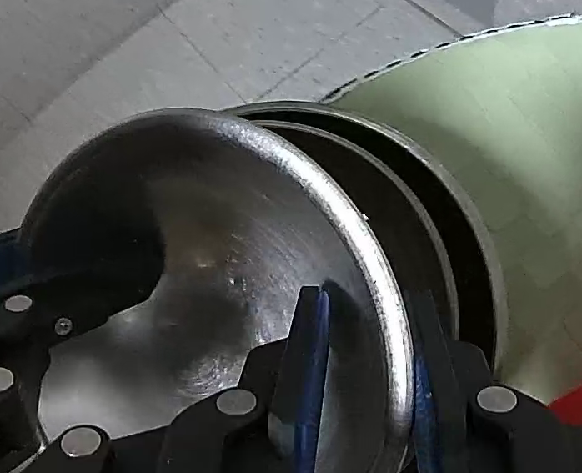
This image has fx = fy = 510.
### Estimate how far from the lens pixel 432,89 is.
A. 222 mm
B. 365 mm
A.

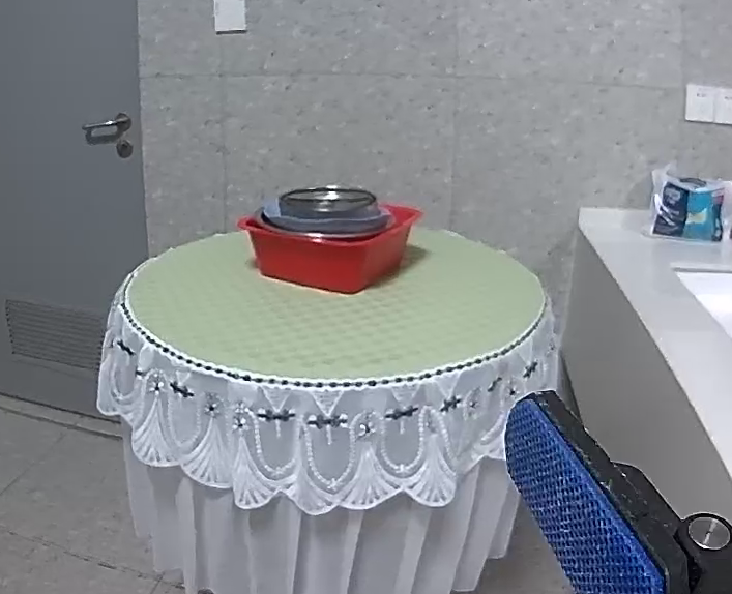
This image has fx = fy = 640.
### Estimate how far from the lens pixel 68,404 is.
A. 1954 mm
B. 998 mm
A.

